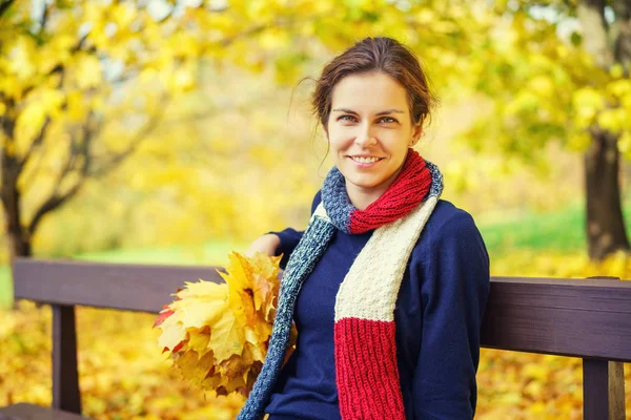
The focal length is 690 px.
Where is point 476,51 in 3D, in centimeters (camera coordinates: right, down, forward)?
(105, -103, 448)

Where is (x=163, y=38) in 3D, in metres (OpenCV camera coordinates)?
(-1.05, -1.19, 4.75)

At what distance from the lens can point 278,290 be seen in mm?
1993

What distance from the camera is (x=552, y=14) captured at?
6.12m

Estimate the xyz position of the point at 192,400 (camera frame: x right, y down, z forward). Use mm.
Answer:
(-787, 1226, 4418)

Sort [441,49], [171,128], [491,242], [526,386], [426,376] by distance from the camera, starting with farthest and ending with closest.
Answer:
[491,242] > [171,128] > [441,49] > [526,386] > [426,376]

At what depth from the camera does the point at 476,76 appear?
4.75 m

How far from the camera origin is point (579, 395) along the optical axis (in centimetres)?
373

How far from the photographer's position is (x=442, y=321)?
158cm

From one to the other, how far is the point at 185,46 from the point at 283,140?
24.8 ft

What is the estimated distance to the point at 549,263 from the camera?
7.93 meters

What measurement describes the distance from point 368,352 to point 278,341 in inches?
12.4

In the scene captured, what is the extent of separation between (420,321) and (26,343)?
5303 mm

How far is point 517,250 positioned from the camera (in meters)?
10.0

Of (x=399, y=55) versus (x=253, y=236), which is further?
(x=253, y=236)

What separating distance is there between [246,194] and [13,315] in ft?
17.0

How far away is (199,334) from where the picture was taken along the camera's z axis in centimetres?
185

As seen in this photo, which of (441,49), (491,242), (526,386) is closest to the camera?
(526,386)

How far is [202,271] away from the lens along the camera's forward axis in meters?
2.33

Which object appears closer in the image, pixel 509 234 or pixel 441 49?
pixel 441 49

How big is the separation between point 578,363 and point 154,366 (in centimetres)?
308

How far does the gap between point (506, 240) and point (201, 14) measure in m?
7.72

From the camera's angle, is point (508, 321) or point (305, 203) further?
point (305, 203)
